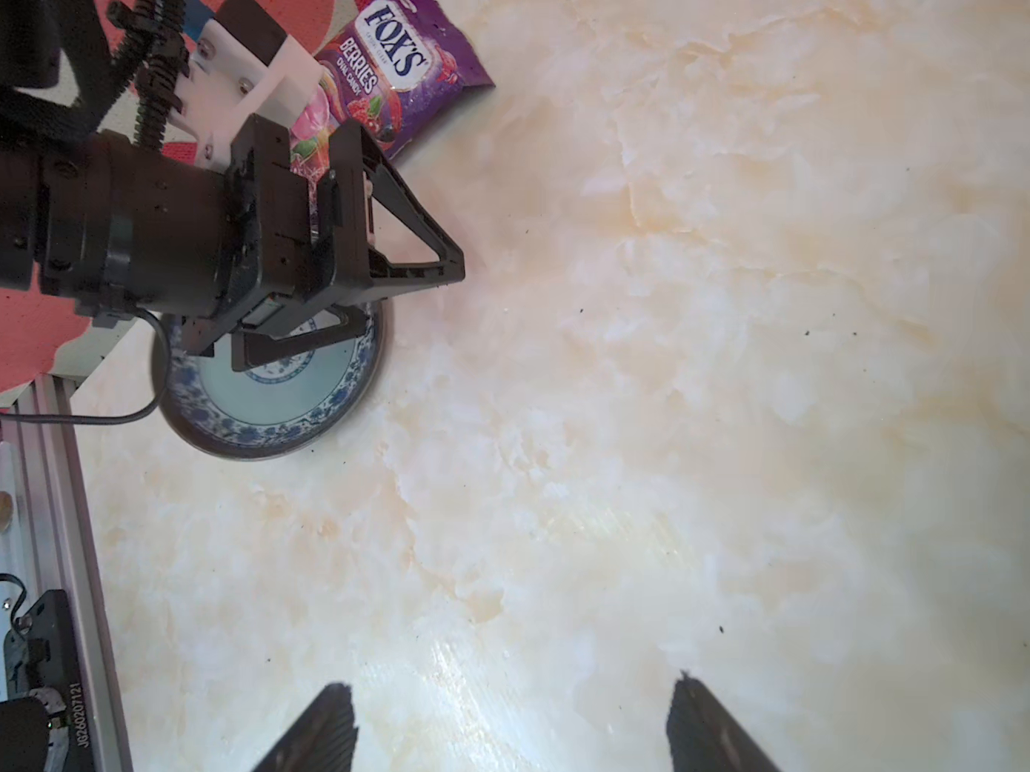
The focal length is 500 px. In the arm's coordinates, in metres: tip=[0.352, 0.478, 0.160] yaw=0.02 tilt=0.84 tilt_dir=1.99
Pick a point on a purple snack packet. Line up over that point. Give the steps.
Purple snack packet: pixel (400, 63)
Where the gripper would land: (632, 636)
Gap right in the picture ≈ -0.119 m
Gap up in the picture ≈ 0.323 m
Picture right, in the arm's axes = (cos(yaw), sin(yaw)) = (cos(0.02), sin(0.02)) = (1.000, 0.020)
Picture up, in the arm's axes = (-sin(yaw), cos(yaw)) = (-0.020, 1.000)
Move = gap right × picture right + gap up × picture up = -0.119 × (1.000, 0.020) + 0.323 × (-0.020, 1.000) = (-0.125, 0.321) m
New position = tip + move = (0.352, 0.478) + (-0.125, 0.321) = (0.227, 0.799) m
Distance to move = √((-0.125)² + 0.321²) = 0.344 m
Lined up before moving (within 0.02 m)? 0.344 ≥ 0.02, so no
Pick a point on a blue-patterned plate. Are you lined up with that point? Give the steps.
Blue-patterned plate: pixel (252, 415)
Where the gripper would land: (632, 636)
Gap right in the picture ≈ -0.226 m
Gap up in the picture ≈ 0.118 m
Picture right, in the arm's axes = (cos(yaw), sin(yaw)) = (cos(0.02), sin(0.02)) = (1.000, 0.020)
Picture up, in the arm's axes = (-sin(yaw), cos(yaw)) = (-0.020, 1.000)
Move = gap right × picture right + gap up × picture up = -0.226 × (1.000, 0.020) + 0.118 × (-0.020, 1.000) = (-0.228, 0.113) m
New position = tip + move = (0.352, 0.478) + (-0.228, 0.113) = (0.124, 0.591) m
Distance to move = √((-0.228)² + 0.113²) = 0.254 m
Lined up (within 0.02 m)? 0.254 ≥ 0.02, so no
